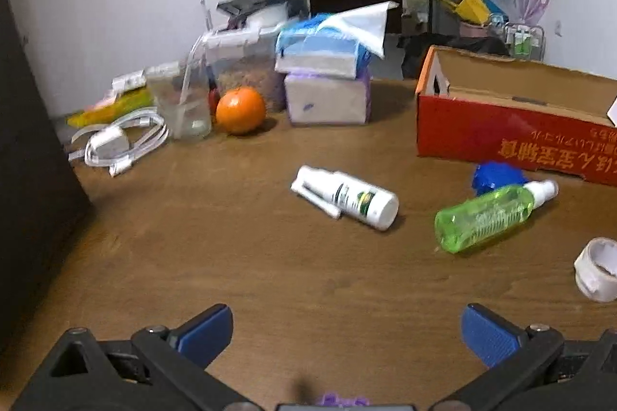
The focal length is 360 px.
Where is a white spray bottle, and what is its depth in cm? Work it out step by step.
Pixel: (344, 197)
Endpoints: (336, 219), (353, 176)
Apparent span = √((353 − 336)² + (219 − 176)²) = 46 px
Actual span ≈ 3.8 cm
Distance from the camera = focal length × actual span / apparent span = 360 × 3.8 / 46 = 29.7 cm
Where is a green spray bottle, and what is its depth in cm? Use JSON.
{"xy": [489, 213], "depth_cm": 25.8}
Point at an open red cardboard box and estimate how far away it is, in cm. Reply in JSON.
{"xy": [548, 140], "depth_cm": 32.0}
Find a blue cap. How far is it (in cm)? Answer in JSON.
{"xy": [497, 175], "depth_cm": 31.3}
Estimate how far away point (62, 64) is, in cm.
248.2
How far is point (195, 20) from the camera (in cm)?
229.6
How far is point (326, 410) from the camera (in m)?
0.060
